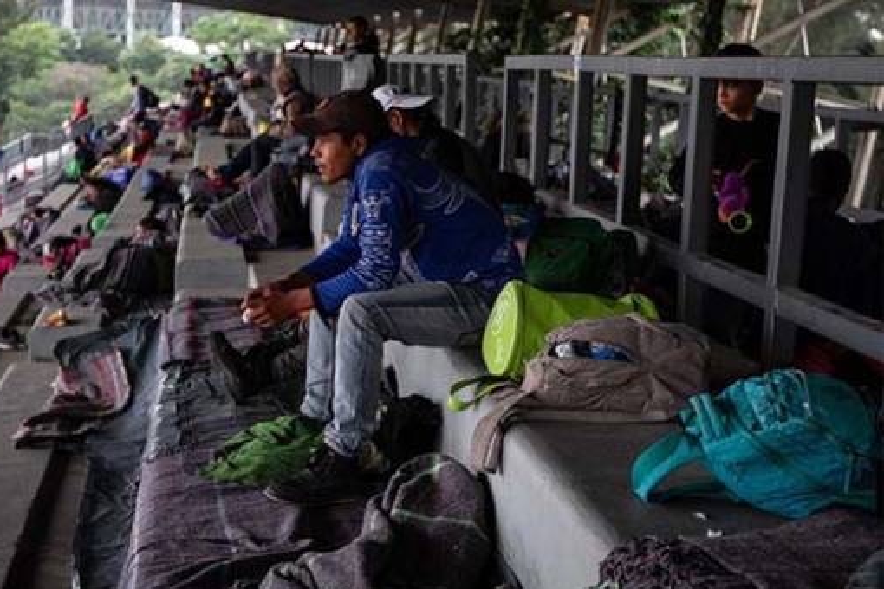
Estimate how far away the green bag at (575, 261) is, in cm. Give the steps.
Edges: (524, 259), (639, 259)
True size: about 39.4 cm
Size in the image = 639 - 524 = 115 px
Focal length: about 1460 px
Distance from the camera = focal length * true size / size in the image = 1460 * 39.4 / 115 = 500.2 cm
